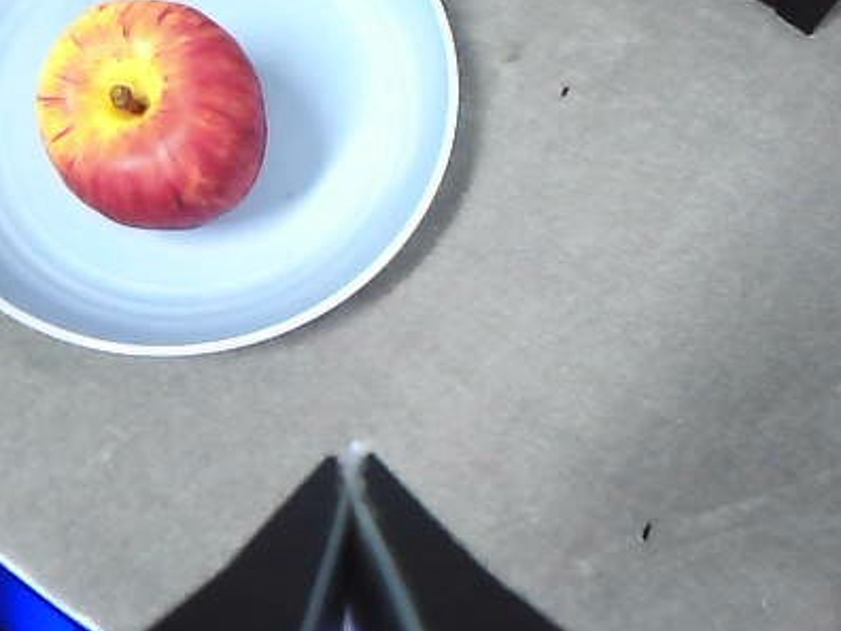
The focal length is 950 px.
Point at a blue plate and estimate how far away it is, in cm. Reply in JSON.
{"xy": [338, 22], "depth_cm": 37.5}
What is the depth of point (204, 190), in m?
0.296
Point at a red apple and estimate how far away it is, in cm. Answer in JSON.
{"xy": [156, 113], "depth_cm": 28.9}
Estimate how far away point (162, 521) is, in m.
0.323
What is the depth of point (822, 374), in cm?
33.8
